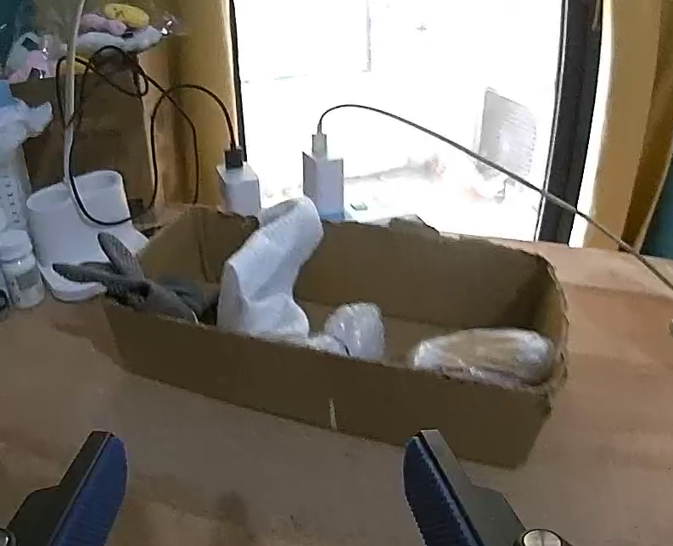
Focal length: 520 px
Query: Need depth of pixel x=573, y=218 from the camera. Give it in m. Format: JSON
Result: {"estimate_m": 1.286}
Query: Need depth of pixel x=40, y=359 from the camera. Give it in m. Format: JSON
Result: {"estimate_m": 0.332}
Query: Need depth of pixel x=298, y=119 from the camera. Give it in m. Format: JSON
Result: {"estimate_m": 2.139}
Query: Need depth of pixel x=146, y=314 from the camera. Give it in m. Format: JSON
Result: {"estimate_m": 0.272}
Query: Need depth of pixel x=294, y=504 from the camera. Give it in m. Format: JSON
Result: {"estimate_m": 0.247}
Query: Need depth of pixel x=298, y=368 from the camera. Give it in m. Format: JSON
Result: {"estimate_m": 0.260}
